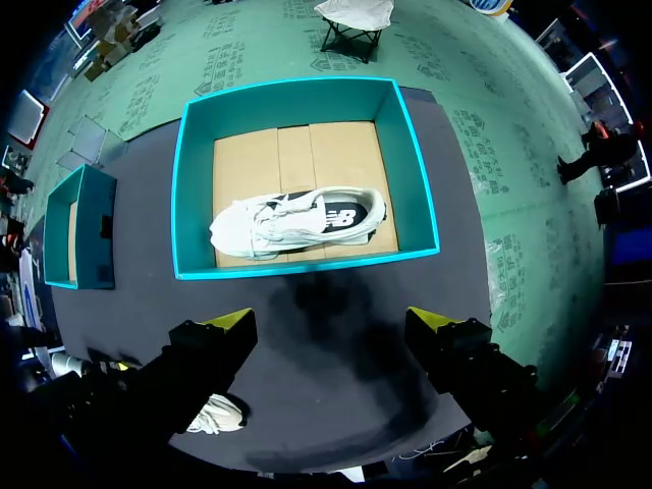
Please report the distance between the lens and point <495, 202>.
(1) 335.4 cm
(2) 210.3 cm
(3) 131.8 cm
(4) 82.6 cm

3

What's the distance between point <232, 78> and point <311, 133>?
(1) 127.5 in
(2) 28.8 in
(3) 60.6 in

3

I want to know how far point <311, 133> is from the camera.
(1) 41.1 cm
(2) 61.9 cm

1

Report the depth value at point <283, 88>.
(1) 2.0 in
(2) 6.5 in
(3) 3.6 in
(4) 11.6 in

4

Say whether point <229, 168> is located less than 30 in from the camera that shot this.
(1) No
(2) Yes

2

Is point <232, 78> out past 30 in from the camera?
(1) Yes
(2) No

1

